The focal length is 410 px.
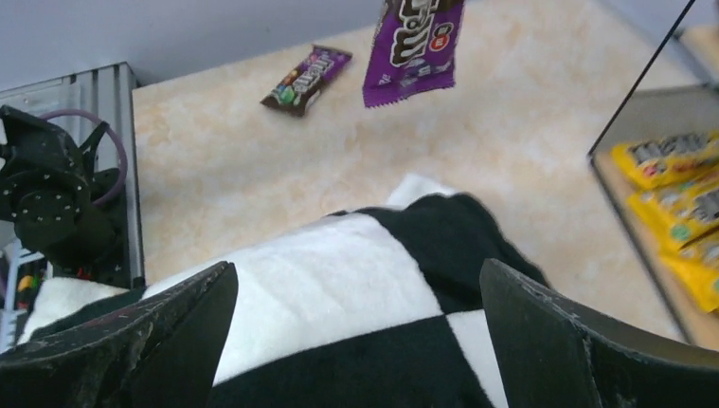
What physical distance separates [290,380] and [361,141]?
353 millimetres

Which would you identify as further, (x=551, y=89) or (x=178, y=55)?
(x=178, y=55)

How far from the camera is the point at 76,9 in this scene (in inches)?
21.12

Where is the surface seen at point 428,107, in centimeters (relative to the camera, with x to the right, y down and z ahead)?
(8.8, -12.2, 52.1)

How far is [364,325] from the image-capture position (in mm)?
201

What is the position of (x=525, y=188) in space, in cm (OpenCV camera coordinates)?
(18.2, -1.7, 44.4)

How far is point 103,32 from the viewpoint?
1.861 feet

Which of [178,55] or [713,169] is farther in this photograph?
[178,55]

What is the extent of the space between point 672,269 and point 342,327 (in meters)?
0.339

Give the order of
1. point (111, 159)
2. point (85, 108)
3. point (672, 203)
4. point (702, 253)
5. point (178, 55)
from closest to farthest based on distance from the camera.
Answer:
point (702, 253) → point (672, 203) → point (111, 159) → point (85, 108) → point (178, 55)

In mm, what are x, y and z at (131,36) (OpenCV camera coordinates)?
(-319, -234, 582)

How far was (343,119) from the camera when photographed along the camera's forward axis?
0.520 m

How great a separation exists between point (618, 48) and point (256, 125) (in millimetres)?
508

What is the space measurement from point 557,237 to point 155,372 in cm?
40.1

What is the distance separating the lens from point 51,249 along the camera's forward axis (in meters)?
0.354

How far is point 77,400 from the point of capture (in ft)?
0.219

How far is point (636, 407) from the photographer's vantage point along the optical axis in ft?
0.209

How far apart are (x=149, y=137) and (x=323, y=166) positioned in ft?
0.763

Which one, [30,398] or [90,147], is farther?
[90,147]

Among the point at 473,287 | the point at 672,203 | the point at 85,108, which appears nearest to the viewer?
the point at 473,287

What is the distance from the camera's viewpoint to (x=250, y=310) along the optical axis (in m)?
0.210

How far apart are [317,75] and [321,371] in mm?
436

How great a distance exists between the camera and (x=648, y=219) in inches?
15.17
